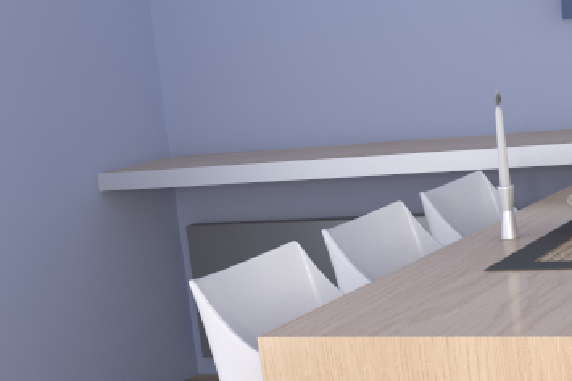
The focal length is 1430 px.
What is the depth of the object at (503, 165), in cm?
333.8
